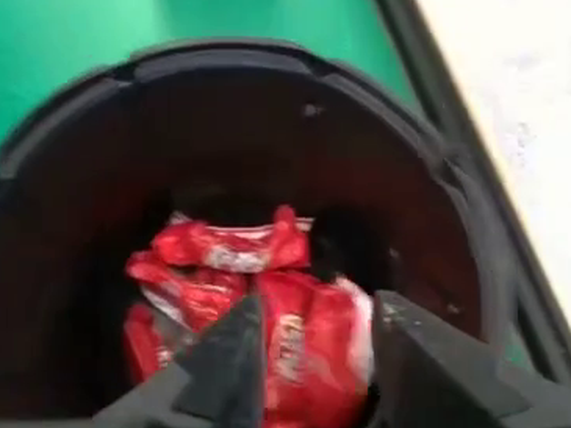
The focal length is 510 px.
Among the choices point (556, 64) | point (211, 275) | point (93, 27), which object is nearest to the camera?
point (211, 275)

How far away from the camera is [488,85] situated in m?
1.383

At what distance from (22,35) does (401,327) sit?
0.354 meters

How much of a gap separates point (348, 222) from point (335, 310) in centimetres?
4.5

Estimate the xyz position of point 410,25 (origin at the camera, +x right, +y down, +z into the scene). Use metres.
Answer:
(0.083, -0.126, 0.349)

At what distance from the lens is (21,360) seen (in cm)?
17.6

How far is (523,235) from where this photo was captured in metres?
0.291

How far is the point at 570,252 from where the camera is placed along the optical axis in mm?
1229

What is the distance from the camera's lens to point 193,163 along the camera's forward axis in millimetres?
241

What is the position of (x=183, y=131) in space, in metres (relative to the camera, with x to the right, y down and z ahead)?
(-0.044, -0.035, 0.220)

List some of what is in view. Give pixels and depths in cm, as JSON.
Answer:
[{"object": "black bucket", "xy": [50, 239], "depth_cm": 19.9}, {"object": "red candy packets", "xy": [291, 352], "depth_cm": 25.1}]

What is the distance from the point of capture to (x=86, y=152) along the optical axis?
197 millimetres

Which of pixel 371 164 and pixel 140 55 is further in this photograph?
pixel 371 164

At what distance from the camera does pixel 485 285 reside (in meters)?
0.164

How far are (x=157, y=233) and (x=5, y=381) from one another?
0.382 feet

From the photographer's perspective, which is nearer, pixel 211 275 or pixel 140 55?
pixel 140 55

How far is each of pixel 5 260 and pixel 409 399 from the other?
15.0 centimetres

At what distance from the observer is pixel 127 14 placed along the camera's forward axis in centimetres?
35.4
